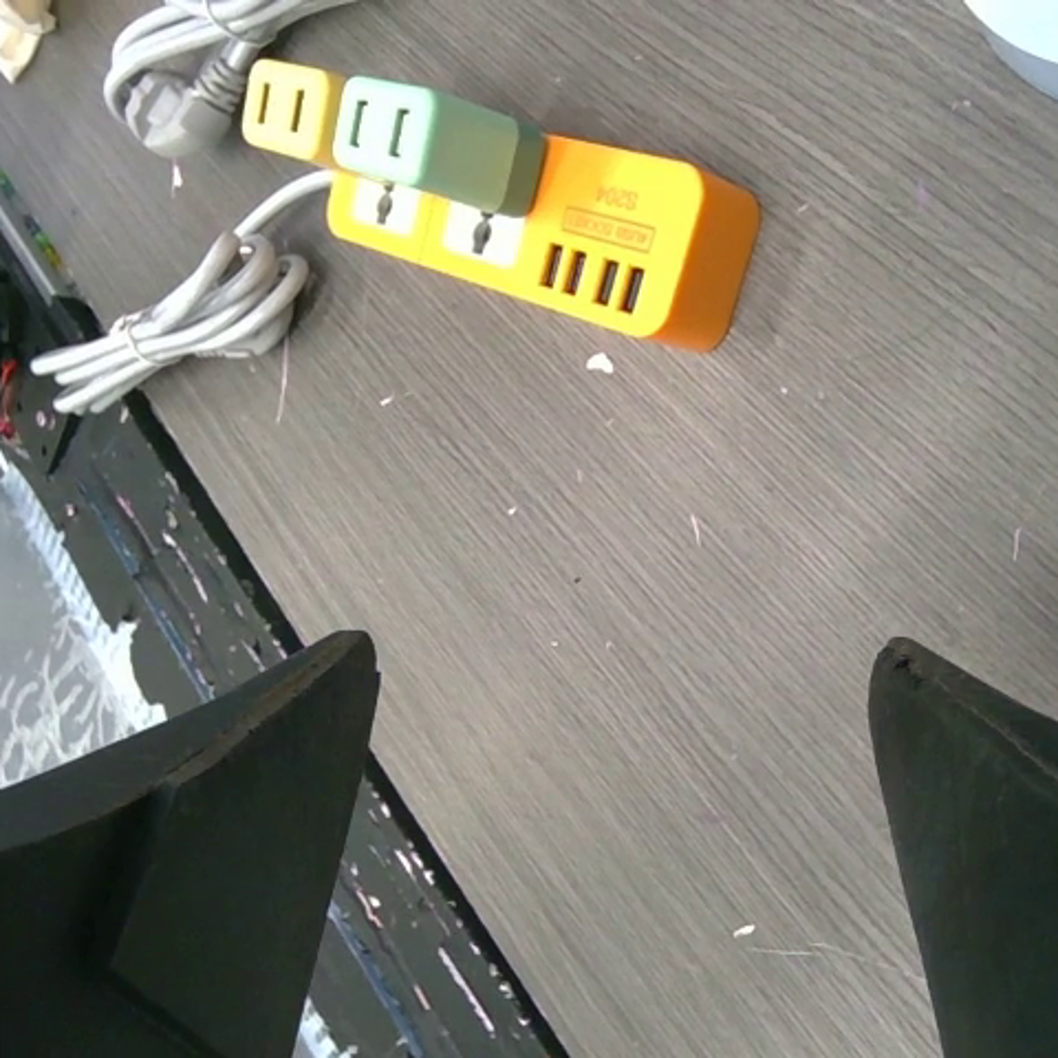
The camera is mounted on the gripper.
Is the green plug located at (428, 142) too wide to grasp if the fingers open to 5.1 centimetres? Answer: no
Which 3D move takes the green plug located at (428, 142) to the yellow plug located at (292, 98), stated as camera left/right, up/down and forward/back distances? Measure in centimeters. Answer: left 4.8 centimetres, up 2.7 centimetres, forward 3.2 centimetres
